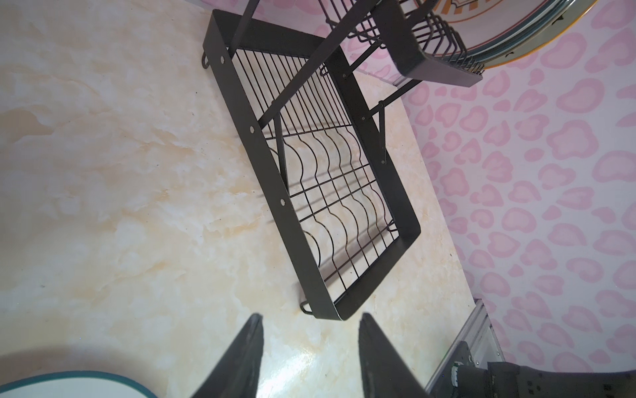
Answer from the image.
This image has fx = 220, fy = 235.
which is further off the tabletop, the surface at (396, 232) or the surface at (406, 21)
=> Of the surface at (396, 232) and the surface at (406, 21), the surface at (406, 21) is higher.
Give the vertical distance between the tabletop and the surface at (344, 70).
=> The surface at (344, 70) is 5.8 cm above the tabletop.
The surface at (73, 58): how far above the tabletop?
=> Relative to the tabletop, the height of the surface at (73, 58) is 0.0 cm.
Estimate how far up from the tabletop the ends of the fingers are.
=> The tool tip's height over the tabletop is 20.3 cm.
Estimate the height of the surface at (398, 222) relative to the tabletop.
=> Measured up from the tabletop, the surface at (398, 222) is at 3.3 cm.
